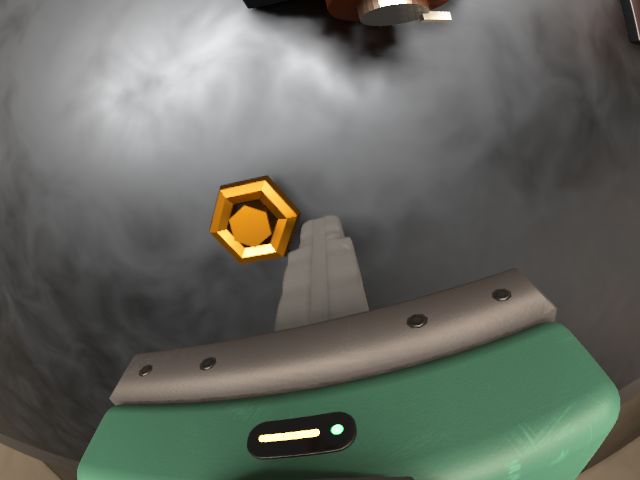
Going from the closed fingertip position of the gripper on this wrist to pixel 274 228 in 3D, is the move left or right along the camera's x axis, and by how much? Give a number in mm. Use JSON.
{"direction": "left", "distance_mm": 30}

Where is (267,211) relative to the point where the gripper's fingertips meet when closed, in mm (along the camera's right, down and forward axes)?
(-33, -15, -1)

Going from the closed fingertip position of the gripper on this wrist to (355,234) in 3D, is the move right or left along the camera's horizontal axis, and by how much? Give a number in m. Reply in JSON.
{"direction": "right", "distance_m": 0.020}

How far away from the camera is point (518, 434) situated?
35mm

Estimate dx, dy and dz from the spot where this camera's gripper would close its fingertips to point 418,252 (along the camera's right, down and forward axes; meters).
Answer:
(0.064, 0.010, 0.027)

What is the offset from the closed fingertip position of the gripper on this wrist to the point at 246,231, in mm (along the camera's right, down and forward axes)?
(-46, -3, -2)

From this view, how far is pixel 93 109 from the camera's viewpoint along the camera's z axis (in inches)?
6.90

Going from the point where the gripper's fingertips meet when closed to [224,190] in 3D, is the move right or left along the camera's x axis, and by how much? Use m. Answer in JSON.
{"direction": "left", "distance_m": 0.058}

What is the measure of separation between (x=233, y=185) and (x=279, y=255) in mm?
50

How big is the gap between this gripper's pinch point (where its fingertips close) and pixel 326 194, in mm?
30

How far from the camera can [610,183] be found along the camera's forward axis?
19.3 cm

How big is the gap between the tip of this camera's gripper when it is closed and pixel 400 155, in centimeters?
6.9

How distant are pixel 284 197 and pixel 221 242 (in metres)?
0.05

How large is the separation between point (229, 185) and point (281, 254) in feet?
0.17

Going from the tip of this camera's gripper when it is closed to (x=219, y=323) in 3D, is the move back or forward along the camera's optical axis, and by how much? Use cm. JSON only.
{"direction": "forward", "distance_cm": 4.6}

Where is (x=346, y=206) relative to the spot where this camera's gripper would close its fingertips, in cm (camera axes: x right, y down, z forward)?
(1.4, -1.9, 1.6)

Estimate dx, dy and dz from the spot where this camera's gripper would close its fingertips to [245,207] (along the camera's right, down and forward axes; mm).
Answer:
(-45, -17, -7)

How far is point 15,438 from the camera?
1.165 ft

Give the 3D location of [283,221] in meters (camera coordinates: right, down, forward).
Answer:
(-0.021, -0.011, 0.186)

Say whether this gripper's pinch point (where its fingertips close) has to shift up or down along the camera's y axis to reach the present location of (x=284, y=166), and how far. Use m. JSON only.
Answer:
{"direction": "up", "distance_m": 0.043}
